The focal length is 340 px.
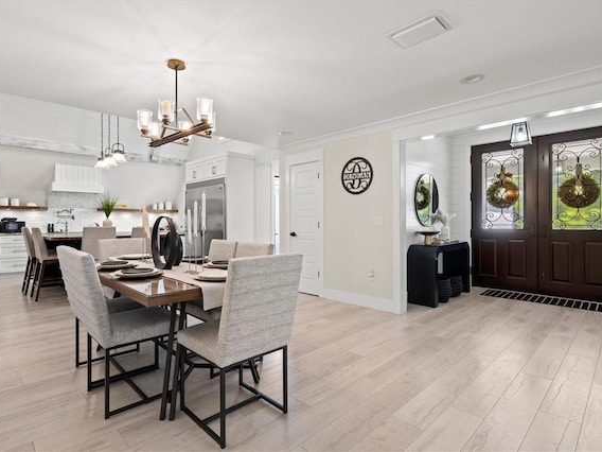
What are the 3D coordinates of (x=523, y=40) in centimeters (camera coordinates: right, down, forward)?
(154, -129, 240)

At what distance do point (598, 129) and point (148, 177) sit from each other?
8750 millimetres

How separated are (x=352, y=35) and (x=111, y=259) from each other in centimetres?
264

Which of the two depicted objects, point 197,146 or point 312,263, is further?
point 197,146

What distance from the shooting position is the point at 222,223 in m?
6.31

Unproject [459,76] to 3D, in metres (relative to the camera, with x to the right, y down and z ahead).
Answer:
(1.37, -1.29, 2.98)

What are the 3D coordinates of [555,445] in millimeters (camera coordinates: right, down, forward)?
(1274, 1096, 1738)

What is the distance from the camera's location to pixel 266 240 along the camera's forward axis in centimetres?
678

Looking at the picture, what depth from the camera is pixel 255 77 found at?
292 cm

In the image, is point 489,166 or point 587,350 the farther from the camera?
point 489,166

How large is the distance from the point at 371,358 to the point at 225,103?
285cm

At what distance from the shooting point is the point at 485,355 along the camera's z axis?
2.85 meters

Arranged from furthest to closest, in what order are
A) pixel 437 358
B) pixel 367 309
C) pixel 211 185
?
pixel 211 185 > pixel 367 309 > pixel 437 358

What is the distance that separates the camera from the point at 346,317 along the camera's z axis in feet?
12.9

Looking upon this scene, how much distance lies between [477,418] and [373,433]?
632 millimetres

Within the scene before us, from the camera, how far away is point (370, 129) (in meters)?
4.44

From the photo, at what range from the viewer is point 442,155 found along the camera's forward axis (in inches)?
223

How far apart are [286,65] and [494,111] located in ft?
7.10

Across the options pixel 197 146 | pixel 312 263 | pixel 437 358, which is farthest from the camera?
pixel 197 146

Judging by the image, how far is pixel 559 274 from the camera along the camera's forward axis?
4943 millimetres

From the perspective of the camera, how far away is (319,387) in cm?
229

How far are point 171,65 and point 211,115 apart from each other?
1.72 ft

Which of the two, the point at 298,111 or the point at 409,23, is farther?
the point at 298,111
